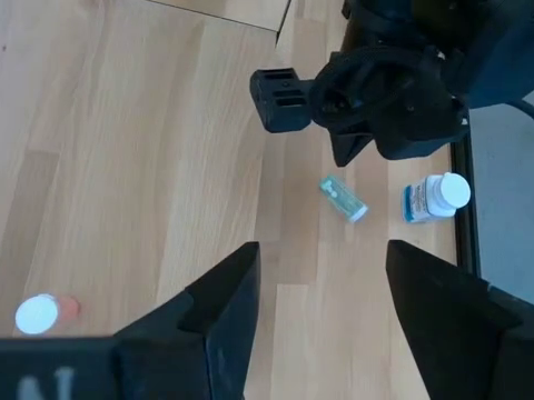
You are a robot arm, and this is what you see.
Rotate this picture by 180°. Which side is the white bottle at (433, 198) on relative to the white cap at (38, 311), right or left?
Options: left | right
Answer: left
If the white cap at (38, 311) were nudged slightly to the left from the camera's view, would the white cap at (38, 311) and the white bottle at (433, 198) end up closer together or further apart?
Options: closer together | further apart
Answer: further apart
